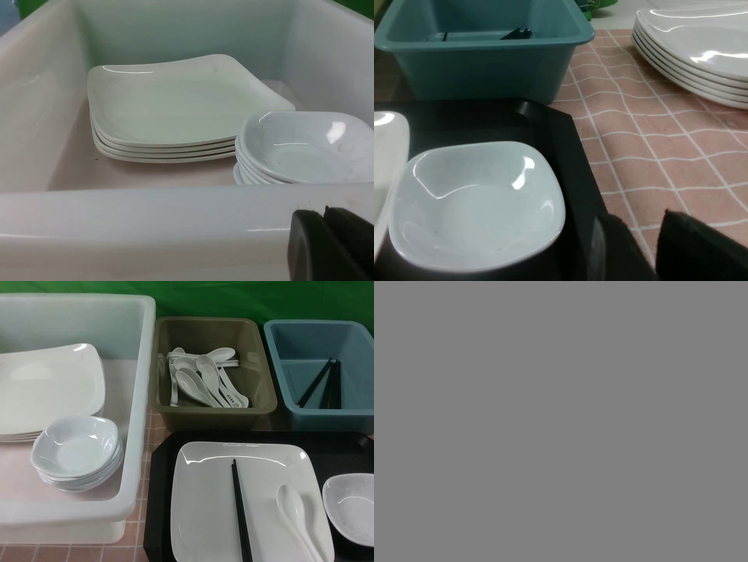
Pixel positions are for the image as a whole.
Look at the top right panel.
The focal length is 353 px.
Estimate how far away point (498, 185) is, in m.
0.315
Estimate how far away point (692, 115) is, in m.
0.418
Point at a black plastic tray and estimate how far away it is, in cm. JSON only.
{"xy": [566, 156], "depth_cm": 31.9}
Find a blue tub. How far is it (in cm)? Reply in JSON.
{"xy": [480, 74], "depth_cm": 38.4}
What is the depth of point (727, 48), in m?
0.506
